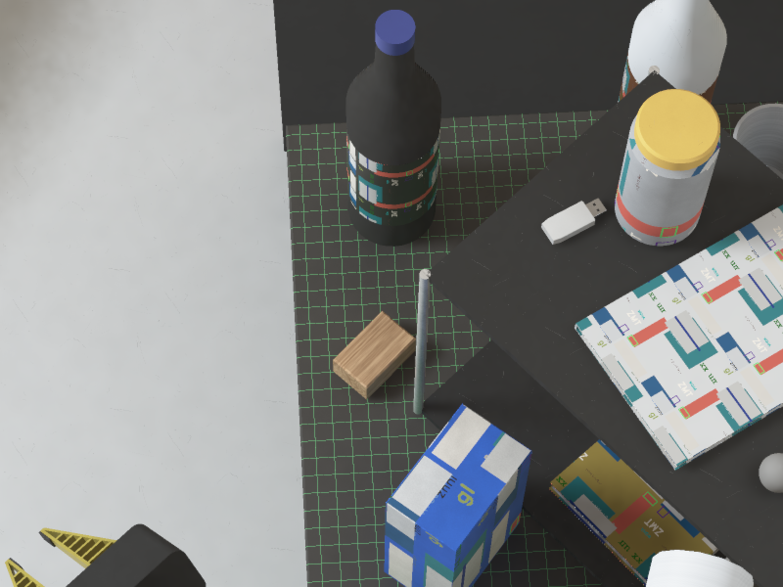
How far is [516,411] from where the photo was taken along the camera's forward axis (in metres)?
1.905

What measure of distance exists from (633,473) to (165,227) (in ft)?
3.144

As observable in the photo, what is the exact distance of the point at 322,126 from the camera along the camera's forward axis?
2.022m

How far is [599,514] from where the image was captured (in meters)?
1.853

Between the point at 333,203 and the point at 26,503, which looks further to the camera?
the point at 26,503

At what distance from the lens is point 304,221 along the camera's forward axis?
198.3 cm

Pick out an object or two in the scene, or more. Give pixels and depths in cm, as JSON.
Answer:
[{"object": "box", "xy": [456, 505], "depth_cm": 169.9}, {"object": "plug", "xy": [573, 220], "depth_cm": 167.7}]

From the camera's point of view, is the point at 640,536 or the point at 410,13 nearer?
the point at 640,536

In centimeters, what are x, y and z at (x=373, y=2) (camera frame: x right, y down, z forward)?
(-1.9, -30.8, 242.7)

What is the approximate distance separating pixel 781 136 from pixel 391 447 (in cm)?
43.0

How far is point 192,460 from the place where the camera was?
100.76 inches

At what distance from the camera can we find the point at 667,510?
1855 millimetres

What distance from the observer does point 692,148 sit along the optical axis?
1562 millimetres

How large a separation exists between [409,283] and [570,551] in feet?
0.896

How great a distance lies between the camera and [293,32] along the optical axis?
2474 millimetres

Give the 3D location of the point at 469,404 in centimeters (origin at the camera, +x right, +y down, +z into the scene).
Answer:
(6.5, 9.2, 190.7)

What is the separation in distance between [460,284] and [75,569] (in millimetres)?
979

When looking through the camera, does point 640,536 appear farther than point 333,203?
No
